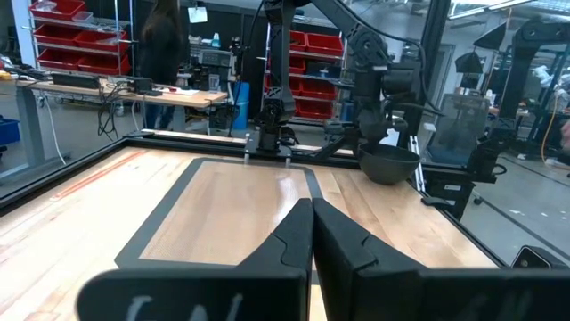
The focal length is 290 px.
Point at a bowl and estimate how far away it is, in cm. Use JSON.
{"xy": [388, 163], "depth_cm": 66.8}
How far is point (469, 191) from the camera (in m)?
0.832
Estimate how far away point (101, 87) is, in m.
2.064
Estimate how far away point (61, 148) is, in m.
2.993
